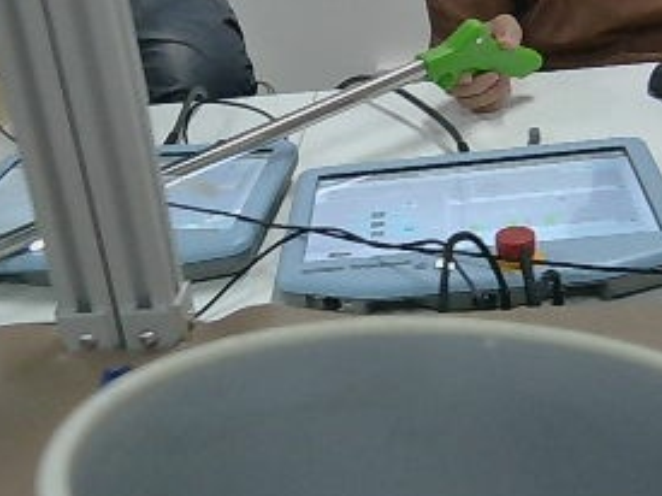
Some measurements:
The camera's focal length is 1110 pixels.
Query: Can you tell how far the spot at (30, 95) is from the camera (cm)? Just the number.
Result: 52.3
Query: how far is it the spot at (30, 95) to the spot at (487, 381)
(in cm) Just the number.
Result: 41.3
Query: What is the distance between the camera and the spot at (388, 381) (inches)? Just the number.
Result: 6.1
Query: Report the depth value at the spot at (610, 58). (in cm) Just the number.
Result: 138.5
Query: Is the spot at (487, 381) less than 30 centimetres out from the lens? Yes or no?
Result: yes
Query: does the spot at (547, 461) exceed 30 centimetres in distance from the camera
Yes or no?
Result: no
